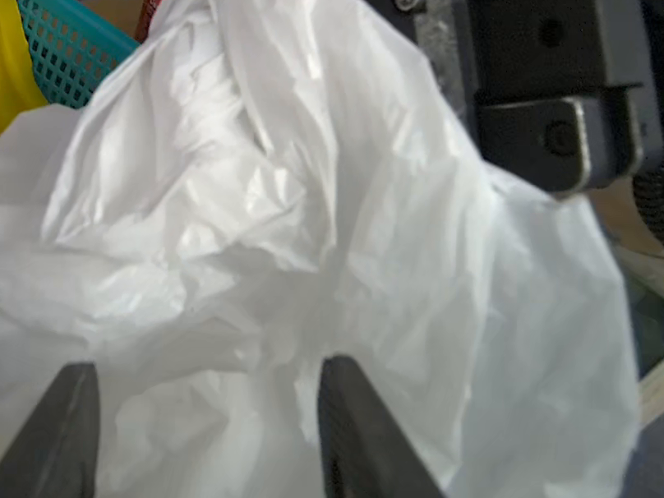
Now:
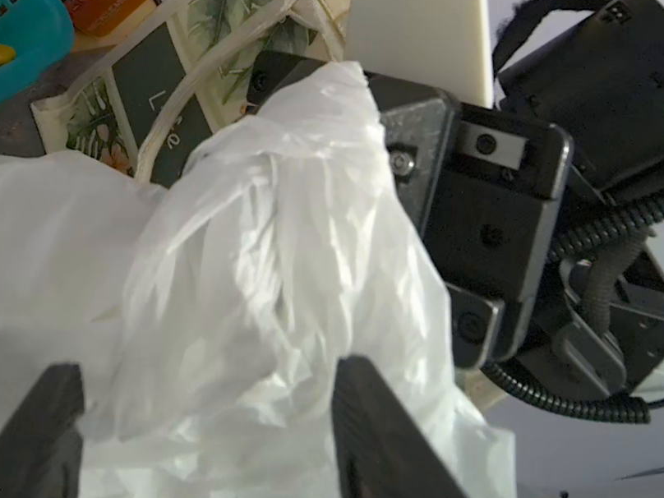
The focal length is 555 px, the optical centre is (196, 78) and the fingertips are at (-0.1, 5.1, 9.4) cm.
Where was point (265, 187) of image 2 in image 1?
[206, 24]
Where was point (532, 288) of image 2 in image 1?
[630, 75]
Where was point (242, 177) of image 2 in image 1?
[179, 22]
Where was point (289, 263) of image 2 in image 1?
[246, 83]
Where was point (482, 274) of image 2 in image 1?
[556, 78]
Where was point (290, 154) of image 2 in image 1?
out of view
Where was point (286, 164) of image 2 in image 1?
out of view
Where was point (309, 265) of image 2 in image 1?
[262, 75]
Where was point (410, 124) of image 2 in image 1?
out of view
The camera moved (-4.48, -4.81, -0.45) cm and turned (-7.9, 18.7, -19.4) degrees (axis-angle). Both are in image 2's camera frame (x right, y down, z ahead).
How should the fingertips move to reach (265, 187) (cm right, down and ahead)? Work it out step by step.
Match in image 1: (206, 24)
Lens distortion: small
Without the rotation = (206, 24) rotated by (7.9, -18.7, 19.4) degrees = (53, -83)
Parallax in y = -83 - 187 = -270 px
Pixels from centre = -83 - 78 = -161 px
Depth = (focal length · move down - pixels from centre · move ahead) / parallax = (555 · (-4.81) - (-161) · (-0.45)) / (-270) = (-2669.55 - 72.45) / (-270) = -2742 / (-270) = 10.2 cm
Right of the camera = (x - centre x) · depth / focal length = (265 - 196) · 10.2 / 555 = 1.3 cm
Down from the camera = (y - centre y) · depth / focal length = (187 - 78) · 10.2 / 555 = 2.0 cm
From the fingertips = (right, down, depth) - fingertips = (1.3, 2.0, 10.2) - (-0.1, 5.1, 9.4) = (1.4, -3.1, 0.8) cm
Between the fingers? no
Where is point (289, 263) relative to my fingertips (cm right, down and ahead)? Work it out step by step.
Match in image 1: (246, 83)
Lens distortion: small
Without the rotation = (246, 83) rotated by (7.9, -18.7, 19.4) degrees = (74, -8)
Parallax in y = -8 - 263 = -271 px
Pixels from centre = -8 - 78 = -86 px
Depth = (focal length · move down - pixels from centre · move ahead) / parallax = (555 · (-4.81) - (-86) · (-0.45)) / (-271) = (-2669.55 - 38.7) / (-271) = -2708.25 / (-271) = 10.0 cm
Right of the camera ≈ 1.7 cm
Down from the camera ≈ 3.1 cm
From the fingertips = (right, down, depth) - fingertips = (1.7, 3.1, 10.0) - (-0.1, 5.1, 9.4) = (1.8, -2.0, 0.6) cm
Between the fingers? maybe
